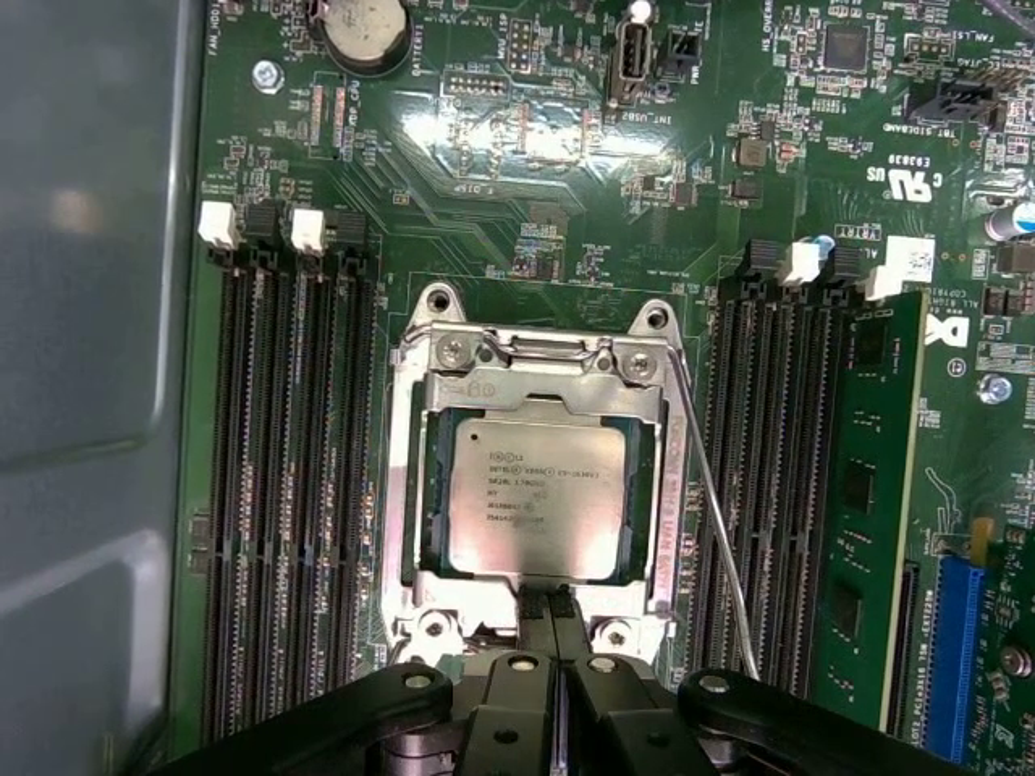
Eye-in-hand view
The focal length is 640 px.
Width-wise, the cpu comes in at 4.4 centimetres.
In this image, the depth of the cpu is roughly 16.0 centimetres.
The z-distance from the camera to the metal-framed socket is 16.4 centimetres.
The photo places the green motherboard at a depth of 16.5 centimetres.
